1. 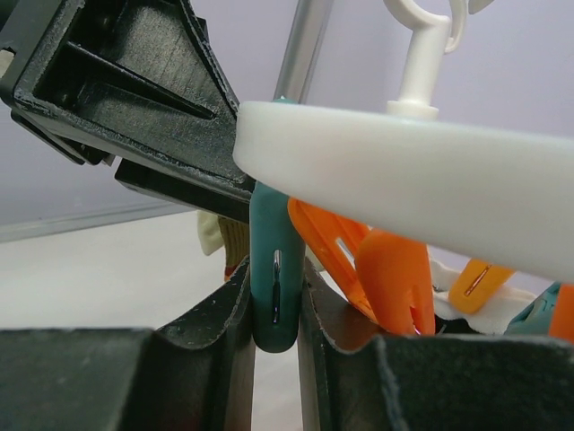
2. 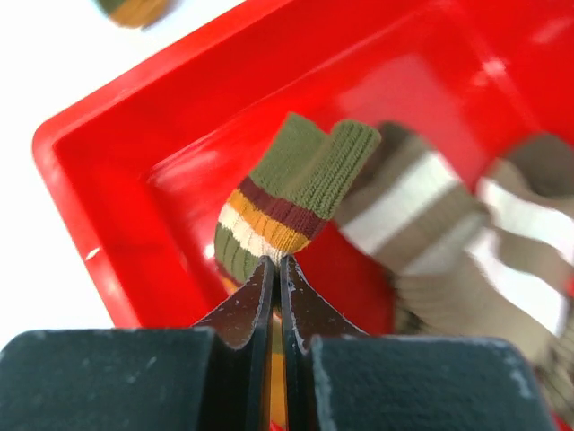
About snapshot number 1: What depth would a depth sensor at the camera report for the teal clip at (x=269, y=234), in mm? around 98mm
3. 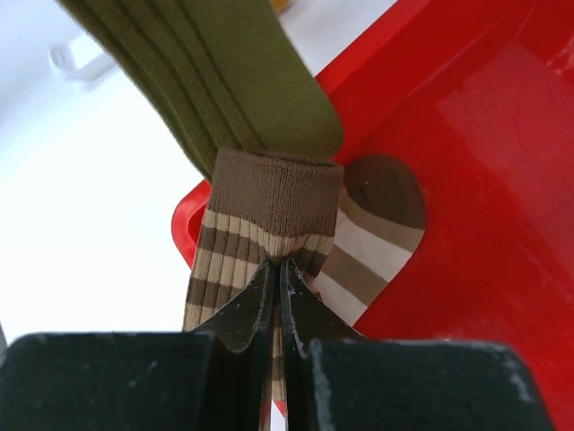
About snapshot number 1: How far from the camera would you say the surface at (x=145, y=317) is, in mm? around 510mm
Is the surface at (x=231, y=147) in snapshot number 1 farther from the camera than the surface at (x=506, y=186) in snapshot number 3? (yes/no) no
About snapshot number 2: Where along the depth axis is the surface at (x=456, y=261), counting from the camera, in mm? around 200mm
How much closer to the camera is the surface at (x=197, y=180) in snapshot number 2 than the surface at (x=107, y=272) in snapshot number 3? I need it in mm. 74mm
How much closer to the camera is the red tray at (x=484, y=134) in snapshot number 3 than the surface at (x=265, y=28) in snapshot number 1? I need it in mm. 446mm
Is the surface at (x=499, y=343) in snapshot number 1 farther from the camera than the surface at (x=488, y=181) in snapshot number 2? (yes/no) no
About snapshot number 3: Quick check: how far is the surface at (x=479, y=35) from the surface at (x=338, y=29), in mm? around 100mm
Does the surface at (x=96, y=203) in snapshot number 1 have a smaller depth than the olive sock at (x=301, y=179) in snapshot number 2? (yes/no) no
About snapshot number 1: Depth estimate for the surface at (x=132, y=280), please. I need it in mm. around 554mm
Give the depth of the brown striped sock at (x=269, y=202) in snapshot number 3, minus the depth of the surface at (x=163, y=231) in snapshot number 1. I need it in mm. -517mm
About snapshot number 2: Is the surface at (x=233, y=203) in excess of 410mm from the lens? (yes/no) no
